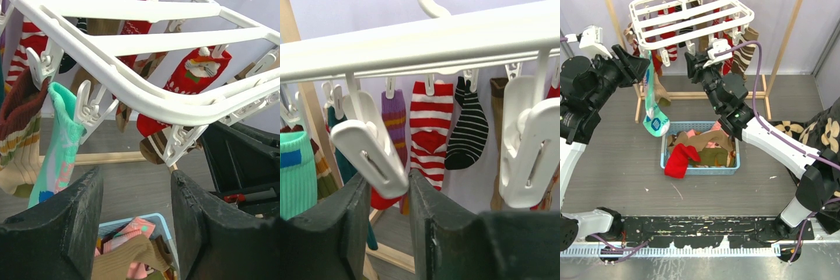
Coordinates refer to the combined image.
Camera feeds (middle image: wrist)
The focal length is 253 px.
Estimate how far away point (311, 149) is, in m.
0.27
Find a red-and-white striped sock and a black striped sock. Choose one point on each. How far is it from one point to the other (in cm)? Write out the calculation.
Red-and-white striped sock: at (430, 116), depth ≈ 46.3 cm
Black striped sock: at (469, 134), depth ≈ 45.9 cm
Gap across the image ≈ 7.7 cm
Depth gap = 46.3 - 45.9 = 0.4 cm
Total distance = √(gap across the image² + depth gap²) = √(7.7² + 0.4²) = 7.7 cm
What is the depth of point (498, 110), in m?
0.43
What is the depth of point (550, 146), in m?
0.08
